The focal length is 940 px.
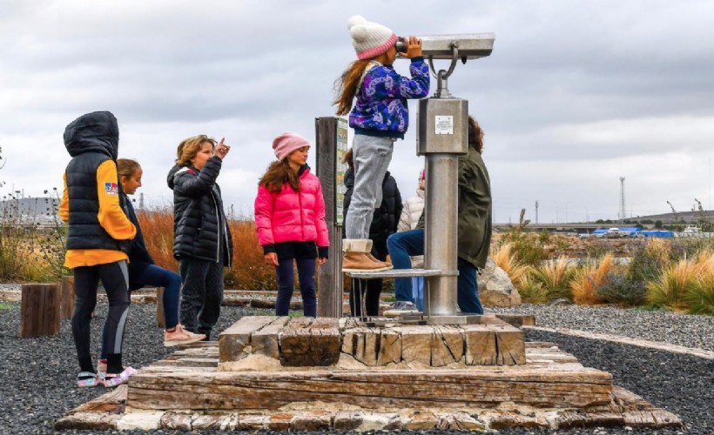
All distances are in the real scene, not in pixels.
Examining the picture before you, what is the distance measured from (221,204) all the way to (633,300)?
8.41 metres

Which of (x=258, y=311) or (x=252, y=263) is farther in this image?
(x=252, y=263)

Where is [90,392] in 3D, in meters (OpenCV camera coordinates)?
(-1.64, 1.08, 5.75)

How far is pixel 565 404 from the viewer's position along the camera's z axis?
4645 millimetres

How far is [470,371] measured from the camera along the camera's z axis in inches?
183

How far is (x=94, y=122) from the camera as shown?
580 centimetres

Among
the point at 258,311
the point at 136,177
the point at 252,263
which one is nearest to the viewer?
the point at 136,177

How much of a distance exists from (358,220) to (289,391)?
1206 mm

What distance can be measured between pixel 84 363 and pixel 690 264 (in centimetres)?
999

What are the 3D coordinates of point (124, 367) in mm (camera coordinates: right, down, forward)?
(-1594, 1028, 6410)

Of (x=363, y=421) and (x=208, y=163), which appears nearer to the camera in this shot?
(x=363, y=421)

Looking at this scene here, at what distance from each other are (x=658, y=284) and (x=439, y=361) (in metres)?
9.45

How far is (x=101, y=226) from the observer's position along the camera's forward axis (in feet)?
18.4

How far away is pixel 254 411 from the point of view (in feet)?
15.1

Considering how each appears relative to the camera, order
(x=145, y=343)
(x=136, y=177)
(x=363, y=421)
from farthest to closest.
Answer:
(x=145, y=343) > (x=136, y=177) > (x=363, y=421)

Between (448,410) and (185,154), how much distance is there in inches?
128

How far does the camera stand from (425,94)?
531 cm

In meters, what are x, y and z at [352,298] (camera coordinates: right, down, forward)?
(-0.03, 0.55, 6.30)

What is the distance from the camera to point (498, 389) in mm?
4609

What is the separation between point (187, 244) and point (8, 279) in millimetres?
10649

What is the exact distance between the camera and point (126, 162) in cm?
645

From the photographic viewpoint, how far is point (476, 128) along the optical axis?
634 centimetres

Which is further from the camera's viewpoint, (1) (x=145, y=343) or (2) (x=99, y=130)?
(1) (x=145, y=343)
